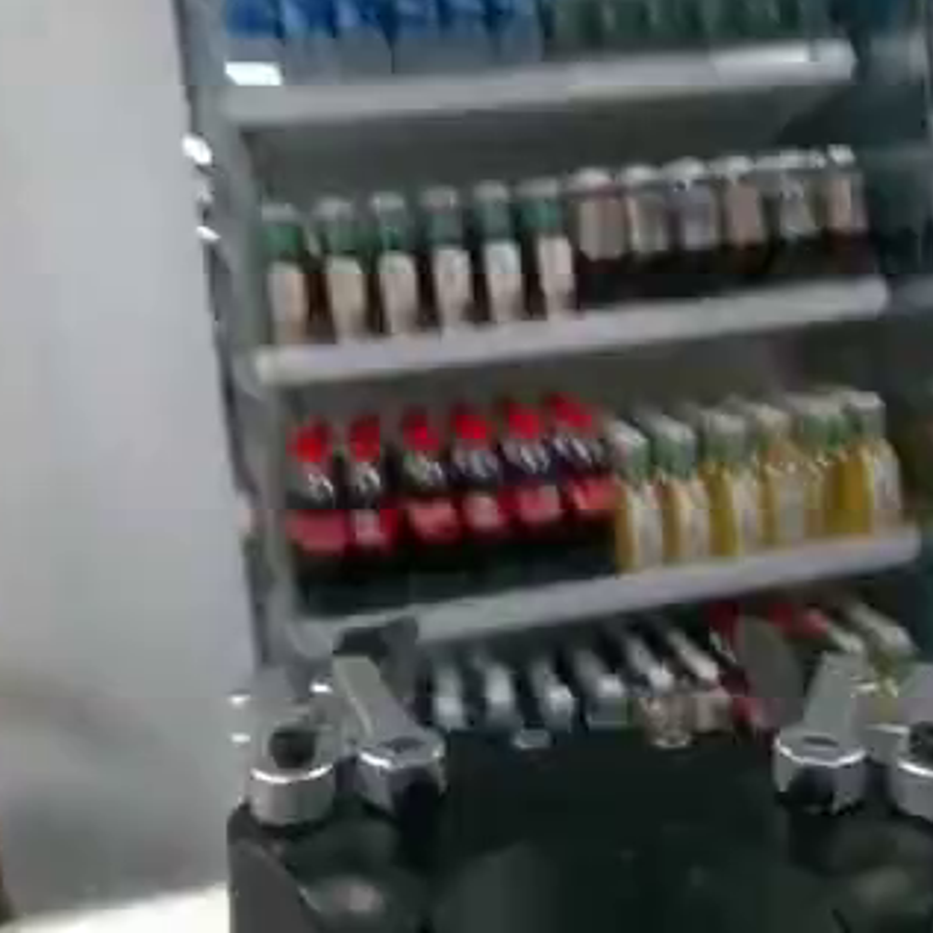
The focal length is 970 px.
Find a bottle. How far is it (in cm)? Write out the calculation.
Position in the image: (451, 269)
Opposite edges: (447, 186), (451, 327)
Size in the image = √((451 - 447)² + (327 - 186)²) = 141 px
Actual size ≈ 19.3 cm
Distance = focal length × actual size / size in the image = 970 × 19.3 / 141 = 132.8 cm
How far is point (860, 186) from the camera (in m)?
1.392
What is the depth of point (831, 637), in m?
1.417
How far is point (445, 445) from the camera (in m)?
1.345
